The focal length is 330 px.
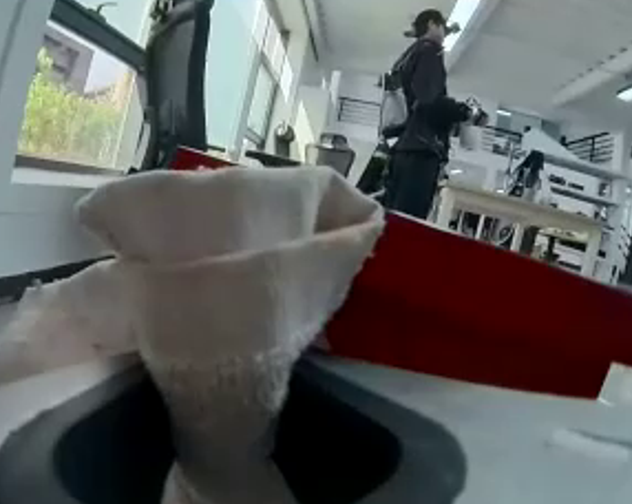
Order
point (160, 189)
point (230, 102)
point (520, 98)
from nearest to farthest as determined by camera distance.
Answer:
point (160, 189) → point (230, 102) → point (520, 98)

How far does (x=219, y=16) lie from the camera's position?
207.6 centimetres

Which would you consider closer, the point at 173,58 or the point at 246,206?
the point at 246,206

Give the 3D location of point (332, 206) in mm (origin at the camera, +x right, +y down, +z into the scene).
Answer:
(5, -13, 101)

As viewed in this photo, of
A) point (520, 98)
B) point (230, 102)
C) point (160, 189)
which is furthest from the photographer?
point (520, 98)

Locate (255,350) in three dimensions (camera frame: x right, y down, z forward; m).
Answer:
(-0.014, 0.024, 0.079)

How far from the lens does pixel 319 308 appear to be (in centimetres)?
9.0

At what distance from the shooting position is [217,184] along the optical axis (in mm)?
73

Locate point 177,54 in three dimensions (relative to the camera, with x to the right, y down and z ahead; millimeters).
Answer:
(-390, -591, 822)

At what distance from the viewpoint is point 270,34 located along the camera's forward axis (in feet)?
10.573

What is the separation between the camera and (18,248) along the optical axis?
2.404ft

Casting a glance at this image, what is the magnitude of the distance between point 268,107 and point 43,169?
311.4cm

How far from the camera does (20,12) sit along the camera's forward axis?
18.64 inches

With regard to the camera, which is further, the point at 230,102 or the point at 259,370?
the point at 230,102

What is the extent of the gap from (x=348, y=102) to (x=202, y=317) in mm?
4371

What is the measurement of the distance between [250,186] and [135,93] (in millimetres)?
1847

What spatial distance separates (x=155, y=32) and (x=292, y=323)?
121.5cm

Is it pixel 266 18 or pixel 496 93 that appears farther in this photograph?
pixel 496 93

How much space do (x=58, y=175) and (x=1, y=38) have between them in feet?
2.027

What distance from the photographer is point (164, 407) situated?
0.087m

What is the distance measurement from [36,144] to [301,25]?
363.1cm

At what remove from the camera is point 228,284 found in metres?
0.073

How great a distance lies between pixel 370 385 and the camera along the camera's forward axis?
8.8 centimetres
